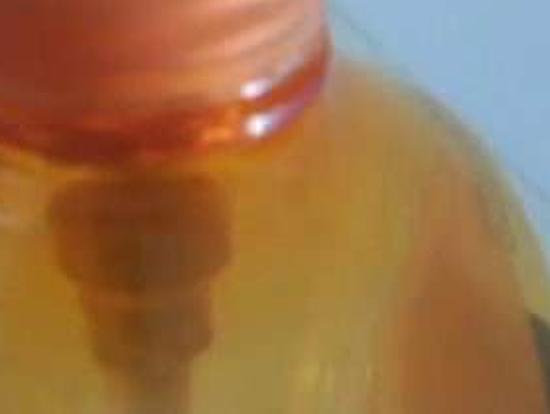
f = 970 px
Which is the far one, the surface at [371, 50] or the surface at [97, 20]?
surface at [371, 50]
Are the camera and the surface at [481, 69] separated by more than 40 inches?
No
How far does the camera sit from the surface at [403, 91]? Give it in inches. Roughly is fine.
17
